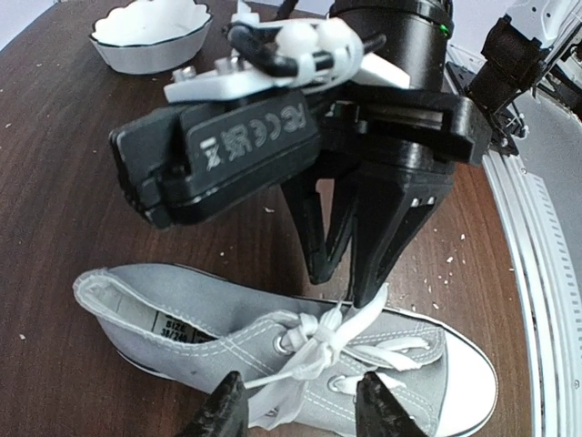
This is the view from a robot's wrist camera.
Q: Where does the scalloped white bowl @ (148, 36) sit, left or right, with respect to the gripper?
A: left
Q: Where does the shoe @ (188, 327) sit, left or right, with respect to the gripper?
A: left
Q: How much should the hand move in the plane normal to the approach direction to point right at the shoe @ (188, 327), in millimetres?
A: 60 millimetres left, 23 millimetres down
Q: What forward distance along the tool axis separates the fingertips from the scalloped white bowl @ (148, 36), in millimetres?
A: roughly 302 millimetres
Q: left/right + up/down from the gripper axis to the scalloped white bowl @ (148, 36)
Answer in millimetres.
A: 189 millimetres left, 179 millimetres up
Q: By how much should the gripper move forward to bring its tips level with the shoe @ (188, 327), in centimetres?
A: roughly 5 centimetres
